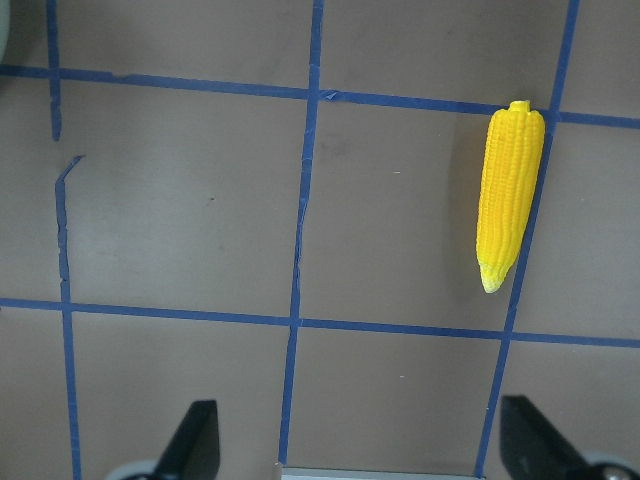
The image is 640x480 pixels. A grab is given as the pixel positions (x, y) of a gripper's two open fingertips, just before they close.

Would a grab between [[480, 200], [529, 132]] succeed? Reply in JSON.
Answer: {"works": false, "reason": "too_narrow"}

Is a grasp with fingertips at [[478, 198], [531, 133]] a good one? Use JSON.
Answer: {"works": false, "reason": "too_narrow"}

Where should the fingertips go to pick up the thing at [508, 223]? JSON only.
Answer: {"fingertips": [[459, 186], [539, 203]]}

